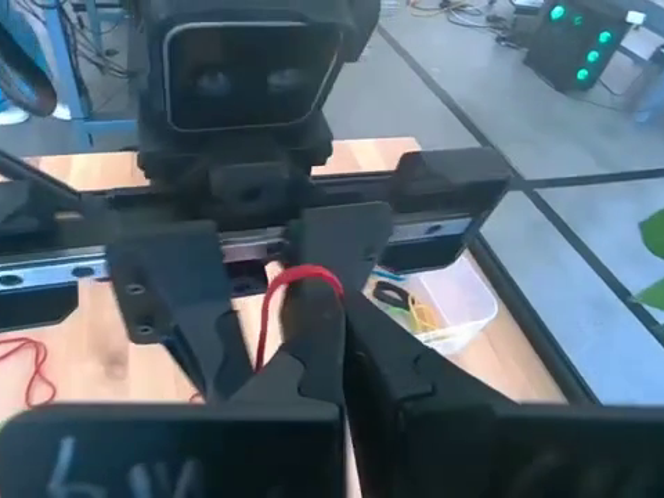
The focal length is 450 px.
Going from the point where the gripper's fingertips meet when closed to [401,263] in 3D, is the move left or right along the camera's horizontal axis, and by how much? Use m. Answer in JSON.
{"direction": "right", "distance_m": 0.029}

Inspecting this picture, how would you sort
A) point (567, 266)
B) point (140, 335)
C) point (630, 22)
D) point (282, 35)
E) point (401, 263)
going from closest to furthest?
point (282, 35) → point (140, 335) → point (401, 263) → point (567, 266) → point (630, 22)

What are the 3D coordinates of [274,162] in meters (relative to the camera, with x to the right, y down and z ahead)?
(-0.018, -0.026, 0.135)

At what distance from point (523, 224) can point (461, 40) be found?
7.164 ft

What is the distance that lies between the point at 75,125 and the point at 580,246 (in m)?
2.18

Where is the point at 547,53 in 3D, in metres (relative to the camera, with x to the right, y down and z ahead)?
(1.548, -1.421, 3.409)

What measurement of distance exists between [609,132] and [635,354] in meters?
1.74

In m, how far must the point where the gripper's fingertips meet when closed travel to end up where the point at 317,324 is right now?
0.02

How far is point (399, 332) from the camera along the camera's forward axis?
8.5 centimetres

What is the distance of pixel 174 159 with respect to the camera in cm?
13.1

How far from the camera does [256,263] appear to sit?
0.16 m

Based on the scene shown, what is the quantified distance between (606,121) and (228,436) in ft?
11.59

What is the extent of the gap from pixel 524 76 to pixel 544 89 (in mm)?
191

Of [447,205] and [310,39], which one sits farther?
[447,205]

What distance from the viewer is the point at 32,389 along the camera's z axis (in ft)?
1.41

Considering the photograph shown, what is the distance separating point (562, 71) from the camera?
3296 millimetres

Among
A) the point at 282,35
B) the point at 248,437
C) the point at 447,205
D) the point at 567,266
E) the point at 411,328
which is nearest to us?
the point at 248,437

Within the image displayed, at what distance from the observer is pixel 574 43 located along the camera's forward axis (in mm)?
3210

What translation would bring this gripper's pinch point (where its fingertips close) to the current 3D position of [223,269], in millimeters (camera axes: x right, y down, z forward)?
(-30, -12, 16)

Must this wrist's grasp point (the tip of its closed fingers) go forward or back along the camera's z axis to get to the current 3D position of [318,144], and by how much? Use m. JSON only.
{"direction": "forward", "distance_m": 0.035}

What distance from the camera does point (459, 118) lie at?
2751 mm

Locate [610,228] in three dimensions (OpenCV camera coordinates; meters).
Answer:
(1.280, -0.093, 2.208)

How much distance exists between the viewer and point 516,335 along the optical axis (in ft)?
1.94

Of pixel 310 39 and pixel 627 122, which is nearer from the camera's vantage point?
pixel 310 39

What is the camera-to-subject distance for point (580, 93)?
3.24m

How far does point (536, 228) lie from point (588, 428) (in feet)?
7.43

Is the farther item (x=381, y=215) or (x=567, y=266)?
(x=567, y=266)
